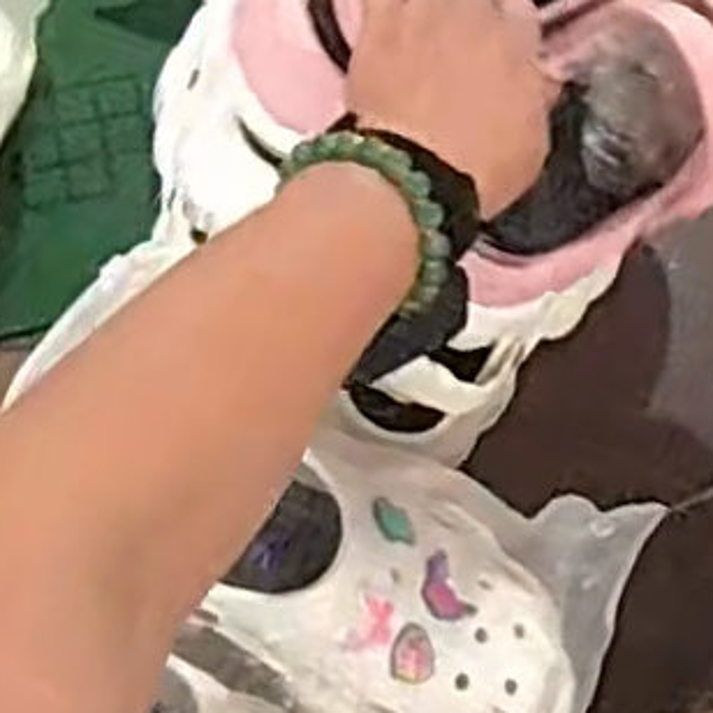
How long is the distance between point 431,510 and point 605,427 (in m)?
0.22

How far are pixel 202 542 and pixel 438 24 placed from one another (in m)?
0.27

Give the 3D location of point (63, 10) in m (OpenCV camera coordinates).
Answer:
(-0.191, -0.226, 0.914)

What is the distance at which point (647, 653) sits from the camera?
0.81 metres

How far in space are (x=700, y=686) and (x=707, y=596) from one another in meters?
0.05

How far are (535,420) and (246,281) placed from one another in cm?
44.3

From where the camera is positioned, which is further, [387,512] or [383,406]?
[383,406]

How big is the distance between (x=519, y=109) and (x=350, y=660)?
0.24m

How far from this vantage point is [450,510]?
68.1 centimetres

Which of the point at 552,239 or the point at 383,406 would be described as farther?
the point at 383,406

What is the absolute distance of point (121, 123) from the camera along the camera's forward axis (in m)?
0.93

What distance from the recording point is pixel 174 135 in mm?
857

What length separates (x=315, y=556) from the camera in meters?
0.62

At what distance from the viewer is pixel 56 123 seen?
0.91 meters

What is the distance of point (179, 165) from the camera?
2.807 feet

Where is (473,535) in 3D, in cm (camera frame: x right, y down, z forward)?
(5.4, 8.3, 68.1)

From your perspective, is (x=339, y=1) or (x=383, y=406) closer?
(x=339, y=1)

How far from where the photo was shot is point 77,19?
3.001ft

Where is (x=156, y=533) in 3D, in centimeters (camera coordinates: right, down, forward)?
(-5.1, 4.5, 36.9)

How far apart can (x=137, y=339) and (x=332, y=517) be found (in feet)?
0.81

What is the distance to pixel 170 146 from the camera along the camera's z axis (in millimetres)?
860
